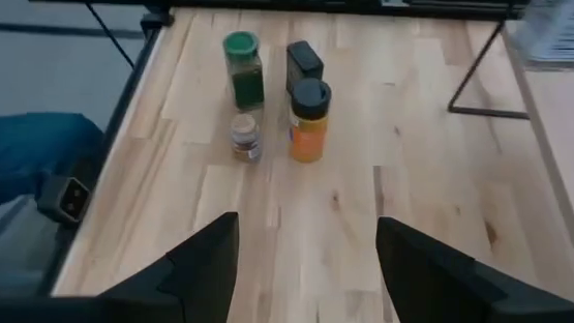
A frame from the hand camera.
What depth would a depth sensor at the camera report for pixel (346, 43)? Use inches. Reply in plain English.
The camera sees pixel (346, 43) at a depth of 23.3 inches.

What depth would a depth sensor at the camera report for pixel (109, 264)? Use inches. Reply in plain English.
The camera sees pixel (109, 264) at a depth of 14.9 inches.

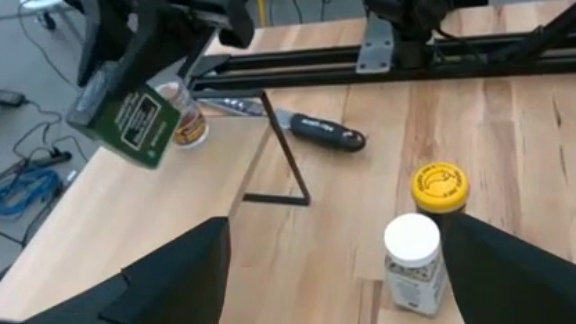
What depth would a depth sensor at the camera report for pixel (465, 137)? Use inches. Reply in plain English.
The camera sees pixel (465, 137) at a depth of 22.1 inches.

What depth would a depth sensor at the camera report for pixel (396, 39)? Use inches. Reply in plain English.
The camera sees pixel (396, 39) at a depth of 25.4 inches.

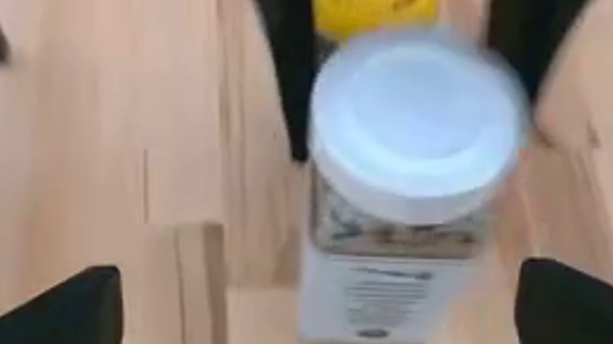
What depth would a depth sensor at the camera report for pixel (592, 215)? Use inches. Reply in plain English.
The camera sees pixel (592, 215) at a depth of 13.9 inches.

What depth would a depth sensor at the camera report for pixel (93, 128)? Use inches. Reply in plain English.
The camera sees pixel (93, 128) at a depth of 14.1 inches.

